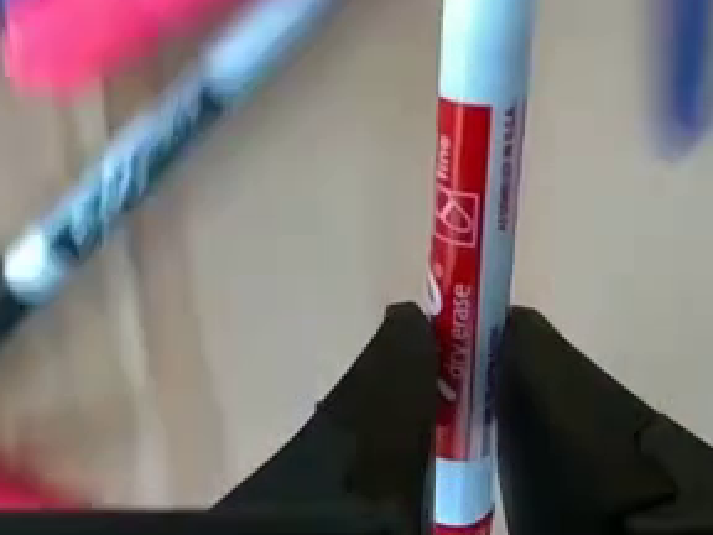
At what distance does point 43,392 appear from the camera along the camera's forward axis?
19.1 centimetres

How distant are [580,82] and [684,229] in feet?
0.146

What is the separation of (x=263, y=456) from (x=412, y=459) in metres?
0.141

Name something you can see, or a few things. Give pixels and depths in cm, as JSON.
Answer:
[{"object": "red barrel", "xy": [464, 318], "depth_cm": 9.1}, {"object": "thin red-and-white marker", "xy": [474, 132], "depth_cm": 8.2}]

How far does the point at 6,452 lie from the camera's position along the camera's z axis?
197 millimetres

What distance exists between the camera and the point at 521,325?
0.322 ft

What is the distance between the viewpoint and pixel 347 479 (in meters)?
0.063

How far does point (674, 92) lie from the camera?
6.53 inches

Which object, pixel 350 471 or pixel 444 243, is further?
pixel 444 243

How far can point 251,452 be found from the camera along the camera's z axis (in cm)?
20.1

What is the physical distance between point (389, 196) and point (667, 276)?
7.0 centimetres

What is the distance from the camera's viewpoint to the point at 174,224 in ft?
0.577

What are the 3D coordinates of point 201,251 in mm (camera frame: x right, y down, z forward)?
(-34, -4, 179)

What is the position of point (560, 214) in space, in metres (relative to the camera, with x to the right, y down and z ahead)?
(0.047, -0.012, 0.180)

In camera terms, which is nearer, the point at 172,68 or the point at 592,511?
the point at 592,511

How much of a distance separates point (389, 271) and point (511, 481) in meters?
0.098

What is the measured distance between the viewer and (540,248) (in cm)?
18.3

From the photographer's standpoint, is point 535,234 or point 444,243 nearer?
point 444,243
